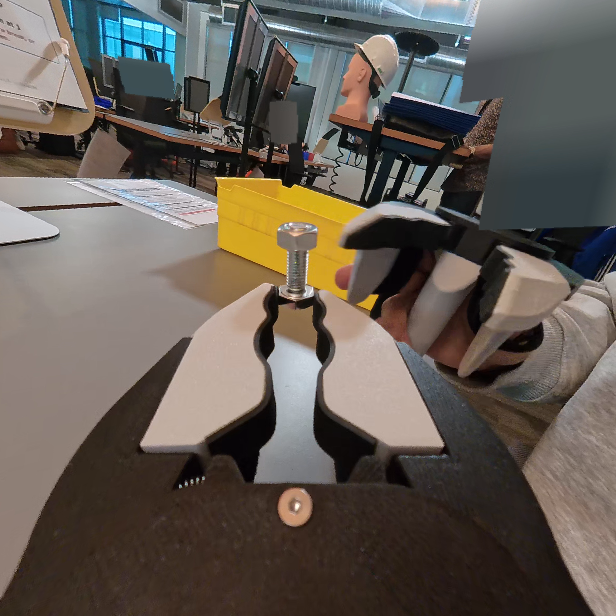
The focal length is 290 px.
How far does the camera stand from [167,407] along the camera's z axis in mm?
71

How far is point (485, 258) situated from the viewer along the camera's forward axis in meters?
0.171

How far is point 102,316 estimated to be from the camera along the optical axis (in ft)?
0.836

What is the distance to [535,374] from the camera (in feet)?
0.822

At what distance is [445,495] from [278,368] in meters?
0.210

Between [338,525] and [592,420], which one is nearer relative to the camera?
[338,525]

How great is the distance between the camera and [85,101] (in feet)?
1.094

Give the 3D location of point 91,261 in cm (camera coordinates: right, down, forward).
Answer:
(-25.3, -5.5, 33.0)

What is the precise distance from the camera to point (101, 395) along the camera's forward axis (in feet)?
0.618

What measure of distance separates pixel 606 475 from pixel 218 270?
404 millimetres

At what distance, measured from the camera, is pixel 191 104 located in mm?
3068

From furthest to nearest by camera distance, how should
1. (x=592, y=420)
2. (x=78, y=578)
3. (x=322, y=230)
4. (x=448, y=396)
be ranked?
(x=322, y=230), (x=592, y=420), (x=448, y=396), (x=78, y=578)

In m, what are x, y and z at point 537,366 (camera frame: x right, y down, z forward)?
(0.191, 0.049, 0.247)

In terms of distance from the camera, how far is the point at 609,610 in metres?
0.149

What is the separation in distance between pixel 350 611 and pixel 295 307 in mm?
106

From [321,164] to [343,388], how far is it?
15.614 ft

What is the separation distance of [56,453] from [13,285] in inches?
7.69

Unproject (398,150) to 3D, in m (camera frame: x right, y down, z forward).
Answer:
(0.478, -0.839, 1.560)

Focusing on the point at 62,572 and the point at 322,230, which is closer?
the point at 62,572

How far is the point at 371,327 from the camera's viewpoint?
10.0cm

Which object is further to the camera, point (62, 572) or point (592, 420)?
point (592, 420)

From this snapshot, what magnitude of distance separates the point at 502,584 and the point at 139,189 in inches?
30.78

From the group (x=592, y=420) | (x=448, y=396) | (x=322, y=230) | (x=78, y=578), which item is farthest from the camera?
(x=322, y=230)
